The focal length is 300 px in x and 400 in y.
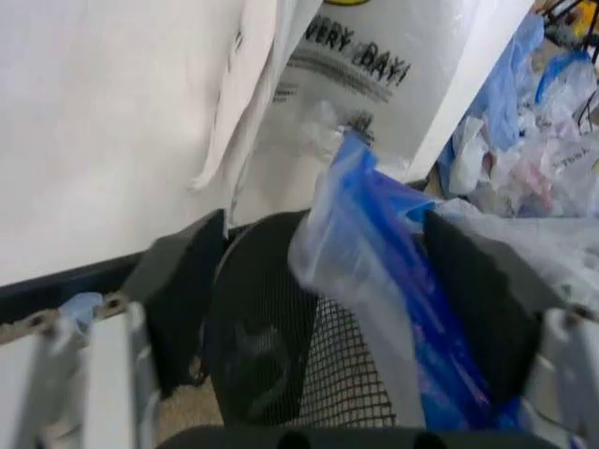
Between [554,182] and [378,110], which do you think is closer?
[378,110]

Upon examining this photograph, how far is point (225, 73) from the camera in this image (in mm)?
314

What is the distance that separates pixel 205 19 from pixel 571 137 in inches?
36.48

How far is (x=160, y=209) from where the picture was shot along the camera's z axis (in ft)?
1.31

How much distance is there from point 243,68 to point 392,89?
0.597 ft

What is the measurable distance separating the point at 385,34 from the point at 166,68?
0.23 meters

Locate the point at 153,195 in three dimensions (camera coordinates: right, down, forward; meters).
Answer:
(-0.182, -0.029, 0.382)

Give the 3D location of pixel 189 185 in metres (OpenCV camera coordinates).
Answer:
(-0.143, -0.039, 0.400)

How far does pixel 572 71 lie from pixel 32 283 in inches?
47.73

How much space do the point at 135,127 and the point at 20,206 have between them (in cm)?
12.7

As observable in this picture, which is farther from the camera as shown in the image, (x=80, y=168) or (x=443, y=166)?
(x=443, y=166)

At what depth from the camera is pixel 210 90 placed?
33.4 centimetres

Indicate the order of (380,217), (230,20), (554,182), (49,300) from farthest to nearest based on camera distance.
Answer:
(554,182), (49,300), (230,20), (380,217)

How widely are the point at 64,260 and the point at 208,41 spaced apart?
269 millimetres

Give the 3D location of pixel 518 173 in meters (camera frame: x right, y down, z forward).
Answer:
(0.566, -0.100, 0.780)

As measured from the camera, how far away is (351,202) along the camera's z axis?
0.501ft

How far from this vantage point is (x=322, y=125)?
0.40 m

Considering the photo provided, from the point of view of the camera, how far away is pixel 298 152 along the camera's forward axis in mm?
460

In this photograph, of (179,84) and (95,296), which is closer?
(179,84)

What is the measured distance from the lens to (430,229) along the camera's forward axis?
0.14 meters

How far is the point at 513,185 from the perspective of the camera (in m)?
0.79

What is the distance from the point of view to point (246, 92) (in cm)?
24.8

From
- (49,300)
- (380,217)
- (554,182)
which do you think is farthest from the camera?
(554,182)
